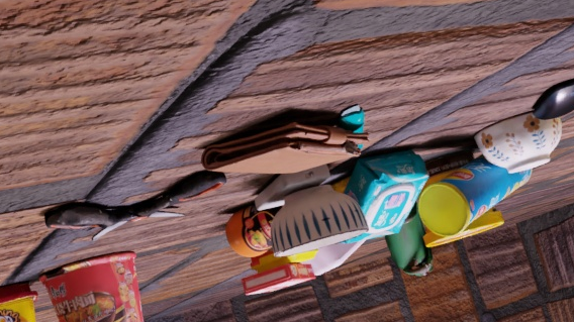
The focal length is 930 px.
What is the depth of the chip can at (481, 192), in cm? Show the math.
Opposite edges: (440, 236), (527, 169)
True size parallel to the image plane ≈ 14.6 cm
Size in the image = √((527 - 440)² + (236 - 169)²) = 110 px
Depth = focal length · true size / size in the image = 930 · 14.6 / 110 = 123.4 cm
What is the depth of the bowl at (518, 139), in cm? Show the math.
Opposite edges: (479, 151), (562, 123)
True size parallel to the image plane ≈ 11.3 cm
Size in the image = √((562 - 479)² + (151 - 123)²) = 88 px
Depth = focal length · true size / size in the image = 930 · 11.3 / 88 = 119.4 cm
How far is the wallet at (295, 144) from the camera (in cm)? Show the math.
Opposite edges: (208, 169), (366, 133)
True size parallel to the image plane ≈ 14.9 cm
Size in the image = √((366 - 208)² + (169 - 133)²) = 162 px
Depth = focal length · true size / size in the image = 930 · 14.9 / 162 = 85.5 cm
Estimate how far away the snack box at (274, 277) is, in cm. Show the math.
Opposite edges: (243, 288), (312, 269)
True size parallel to the image plane ≈ 10.8 cm
Size in the image = √((312 - 243)² + (288 - 269)²) = 72 px
Depth = focal length · true size / size in the image = 930 · 10.8 / 72 = 139.5 cm
